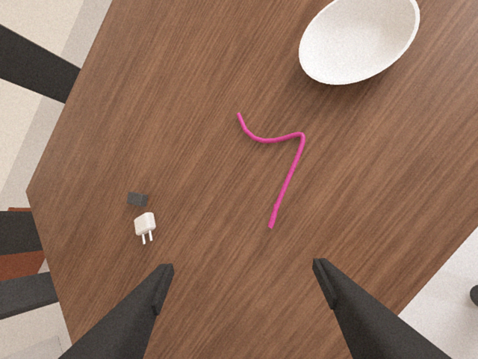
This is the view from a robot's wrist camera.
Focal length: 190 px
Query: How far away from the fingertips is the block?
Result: It's 0.32 metres.
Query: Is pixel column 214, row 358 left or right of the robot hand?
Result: I'm going with left.
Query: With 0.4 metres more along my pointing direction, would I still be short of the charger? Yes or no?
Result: no
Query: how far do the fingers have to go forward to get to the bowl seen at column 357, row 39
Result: It's 0.19 metres.
